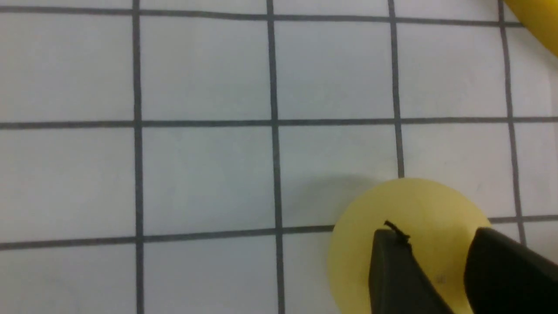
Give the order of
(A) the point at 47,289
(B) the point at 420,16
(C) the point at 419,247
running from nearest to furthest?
(C) the point at 419,247
(A) the point at 47,289
(B) the point at 420,16

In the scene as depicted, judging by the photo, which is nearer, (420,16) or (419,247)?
(419,247)

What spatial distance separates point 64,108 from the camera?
0.454ft

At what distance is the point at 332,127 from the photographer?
152 millimetres

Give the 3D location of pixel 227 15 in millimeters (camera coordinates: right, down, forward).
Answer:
(-20, -56, 150)

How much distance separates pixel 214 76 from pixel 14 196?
0.080m

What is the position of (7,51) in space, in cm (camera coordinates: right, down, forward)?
(-9.5, -3.8, 13.7)

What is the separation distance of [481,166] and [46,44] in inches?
6.72

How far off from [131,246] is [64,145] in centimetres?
4.2

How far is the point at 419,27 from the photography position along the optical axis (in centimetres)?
16.1

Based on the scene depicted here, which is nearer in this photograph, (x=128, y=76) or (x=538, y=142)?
(x=128, y=76)

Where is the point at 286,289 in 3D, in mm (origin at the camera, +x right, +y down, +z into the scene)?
(2, 47, 145)

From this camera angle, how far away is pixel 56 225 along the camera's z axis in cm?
13.5

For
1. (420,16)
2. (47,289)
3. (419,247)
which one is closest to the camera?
(419,247)

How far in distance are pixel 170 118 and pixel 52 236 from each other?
2.21 inches

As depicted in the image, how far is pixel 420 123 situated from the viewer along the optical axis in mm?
158

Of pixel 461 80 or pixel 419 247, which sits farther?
pixel 461 80

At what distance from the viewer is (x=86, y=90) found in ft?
0.459

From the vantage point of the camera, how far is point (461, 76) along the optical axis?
162 millimetres

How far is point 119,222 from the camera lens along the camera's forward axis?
0.138 metres

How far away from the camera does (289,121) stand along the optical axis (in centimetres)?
15.0

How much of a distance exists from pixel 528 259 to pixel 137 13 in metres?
0.146
